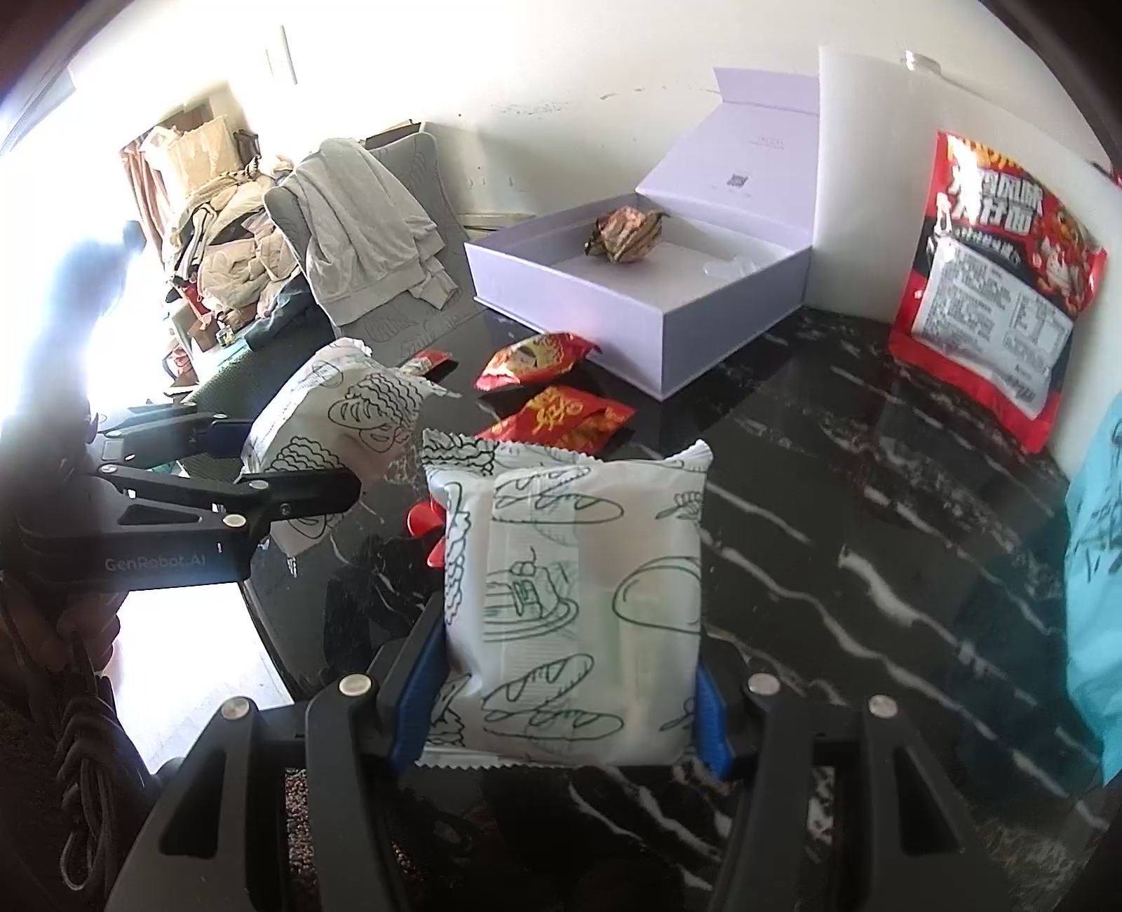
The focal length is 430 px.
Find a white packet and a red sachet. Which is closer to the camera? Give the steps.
White packet: pixel (570, 555), depth ≈ 9.5 cm
Red sachet: pixel (535, 359), depth ≈ 25.3 cm
Compare the depths: 9.5 < 25.3
Closer: white packet
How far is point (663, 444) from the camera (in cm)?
22.8
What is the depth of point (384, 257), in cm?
76.1
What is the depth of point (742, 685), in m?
0.077
